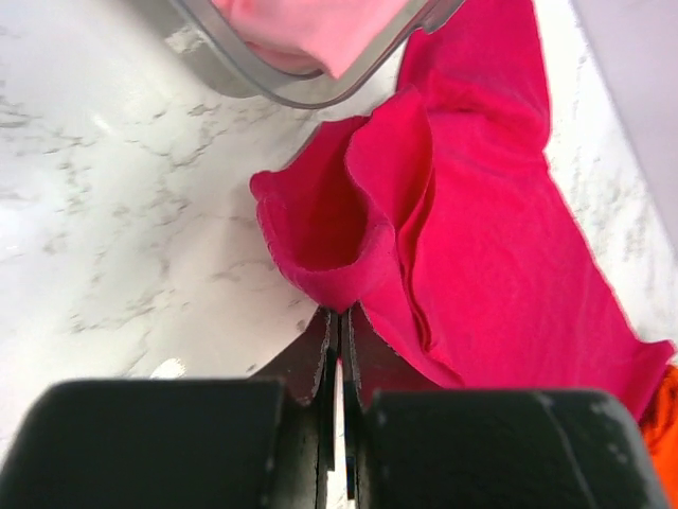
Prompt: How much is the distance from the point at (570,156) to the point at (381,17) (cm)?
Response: 38.8 cm.

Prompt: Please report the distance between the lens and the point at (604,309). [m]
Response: 0.501 m.

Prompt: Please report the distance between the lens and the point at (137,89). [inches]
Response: 8.2 in.

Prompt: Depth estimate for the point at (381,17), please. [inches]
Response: 7.0 in.

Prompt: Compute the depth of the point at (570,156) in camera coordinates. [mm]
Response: 479 mm.

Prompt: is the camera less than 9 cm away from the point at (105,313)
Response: Nope.

